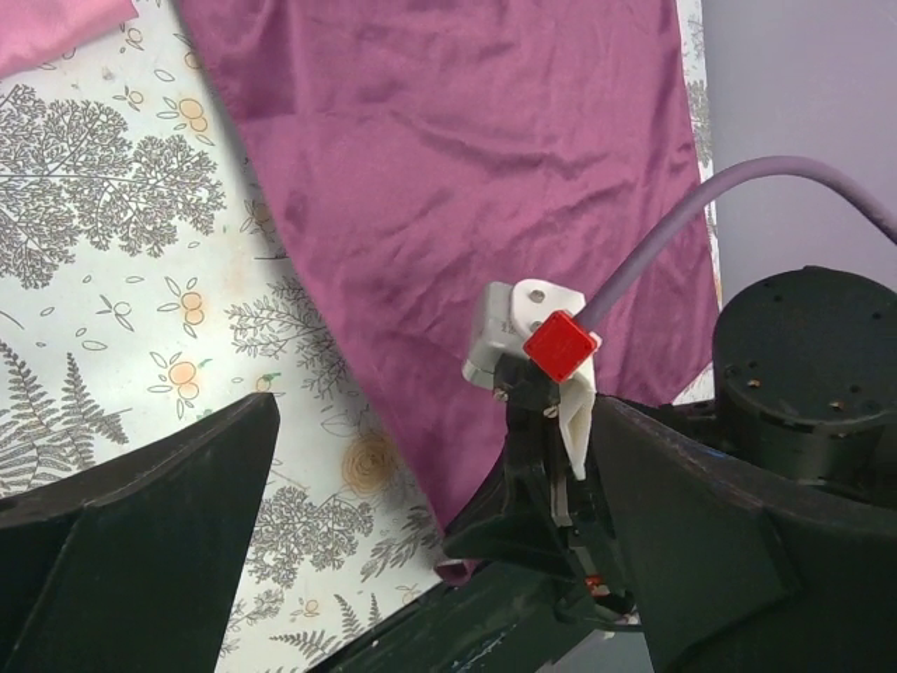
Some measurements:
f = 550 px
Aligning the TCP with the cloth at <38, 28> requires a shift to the left.
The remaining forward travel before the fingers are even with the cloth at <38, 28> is 16 cm.
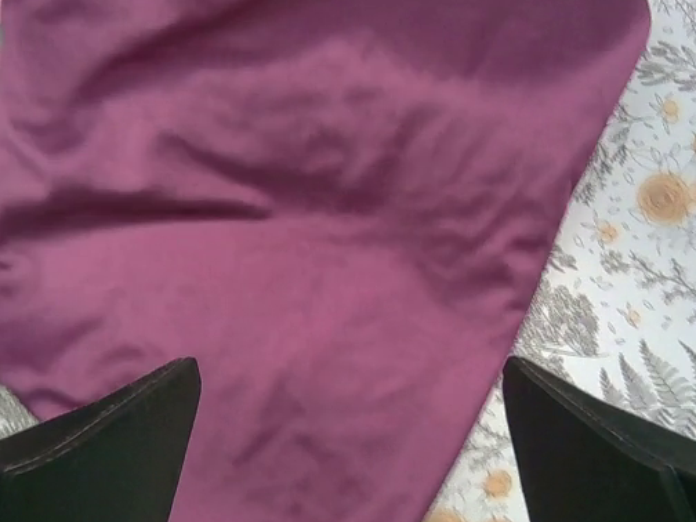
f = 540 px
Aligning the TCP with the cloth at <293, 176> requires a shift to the left.
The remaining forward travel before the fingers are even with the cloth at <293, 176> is 25 cm.
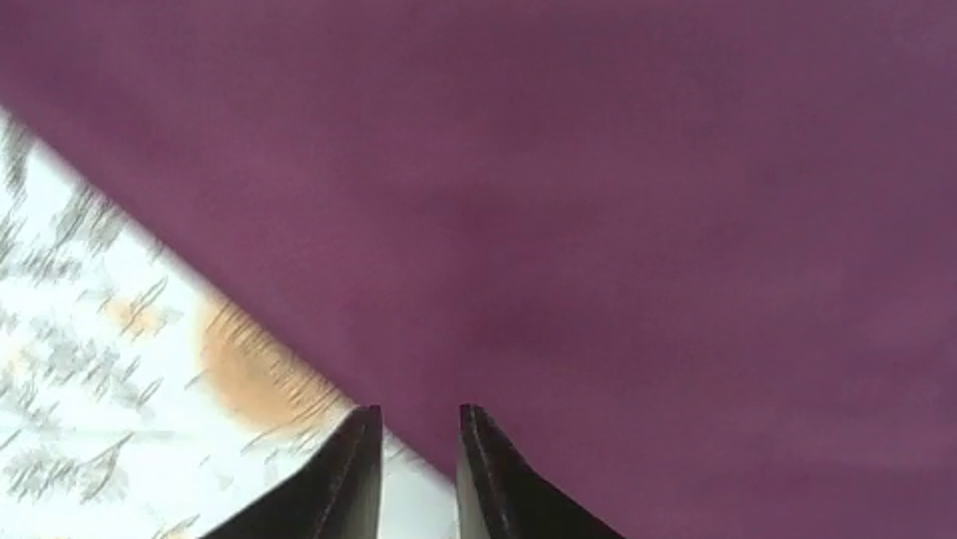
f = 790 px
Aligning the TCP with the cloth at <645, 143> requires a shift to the right.
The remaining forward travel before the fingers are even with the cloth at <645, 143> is 6 cm.
